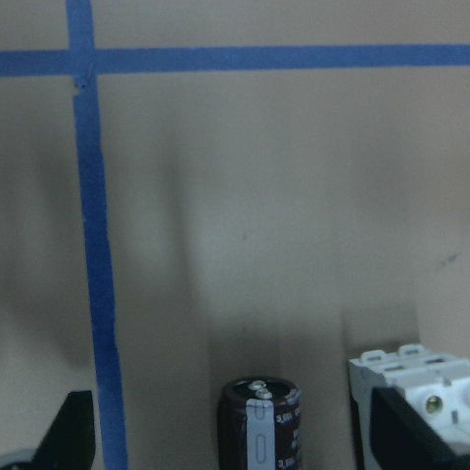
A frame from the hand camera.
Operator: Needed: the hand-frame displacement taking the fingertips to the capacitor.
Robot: 0.5in right, 0.2in down, 0.1in forward
